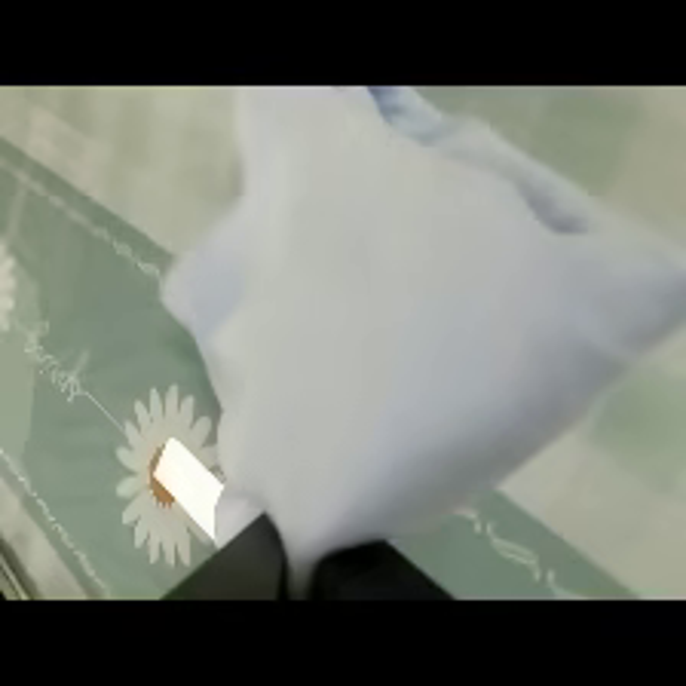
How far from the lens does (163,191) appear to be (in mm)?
518

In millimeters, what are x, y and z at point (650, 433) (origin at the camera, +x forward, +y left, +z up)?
(282, -141, -21)

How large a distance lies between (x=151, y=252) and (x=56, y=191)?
15.7 centimetres

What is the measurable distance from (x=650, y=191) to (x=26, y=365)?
1.846ft

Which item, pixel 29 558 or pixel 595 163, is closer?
pixel 595 163

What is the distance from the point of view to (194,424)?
50.4cm

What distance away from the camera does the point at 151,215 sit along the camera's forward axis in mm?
530

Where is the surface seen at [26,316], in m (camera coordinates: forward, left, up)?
(0.672, 0.260, 0.061)

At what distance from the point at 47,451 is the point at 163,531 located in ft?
0.59

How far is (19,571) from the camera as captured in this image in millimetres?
682

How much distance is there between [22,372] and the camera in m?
0.68

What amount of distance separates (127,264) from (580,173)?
35.8 centimetres

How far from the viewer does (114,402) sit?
0.57 m

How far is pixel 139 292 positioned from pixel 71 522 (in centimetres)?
22.1

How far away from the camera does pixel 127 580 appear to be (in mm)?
563

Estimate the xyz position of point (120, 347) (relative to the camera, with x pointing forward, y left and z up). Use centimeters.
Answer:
(56.3, 14.2, 2.7)

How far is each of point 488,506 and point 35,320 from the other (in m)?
0.48

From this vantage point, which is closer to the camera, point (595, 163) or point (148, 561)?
point (595, 163)

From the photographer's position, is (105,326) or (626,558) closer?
(626,558)

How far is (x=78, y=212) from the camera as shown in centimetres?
60.2

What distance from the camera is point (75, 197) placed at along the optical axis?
1.981 ft
